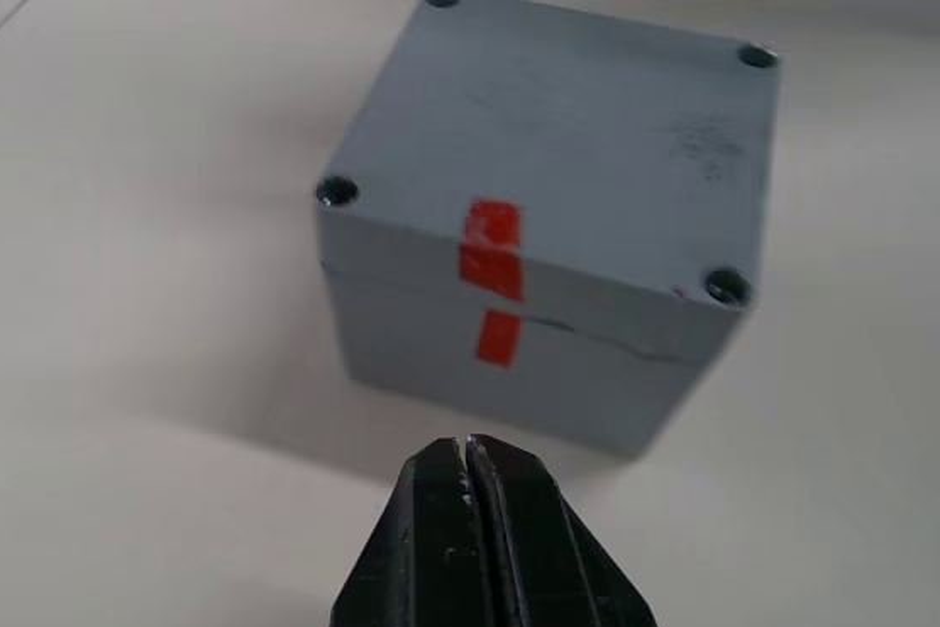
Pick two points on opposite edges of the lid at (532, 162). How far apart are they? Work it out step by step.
Physical size ≈ 7.3 cm
Opposite edges: (351, 124), (762, 211)
Size in pixels = √((762 − 351)² + (211 − 124)²) = 420 px
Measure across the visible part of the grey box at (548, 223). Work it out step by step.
Physical size ≈ 7.4 cm
Opposite edges: (318, 180), (761, 263)
Size in pixels = √((761 − 318)² + (263 − 180)²) = 451 px
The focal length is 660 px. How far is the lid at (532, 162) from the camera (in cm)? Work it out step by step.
Distance from the camera = focal length × physical size / size in pixels = 660 × 7.3 / 420 = 11.5 cm
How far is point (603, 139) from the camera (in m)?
0.118
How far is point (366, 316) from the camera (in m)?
0.133
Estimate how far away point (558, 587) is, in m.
0.063
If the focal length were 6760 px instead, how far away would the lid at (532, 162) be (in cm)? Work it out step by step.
Distance from the camera = focal length × physical size / size in pixels = 6760 × 7.3 / 420 = 117.5 cm
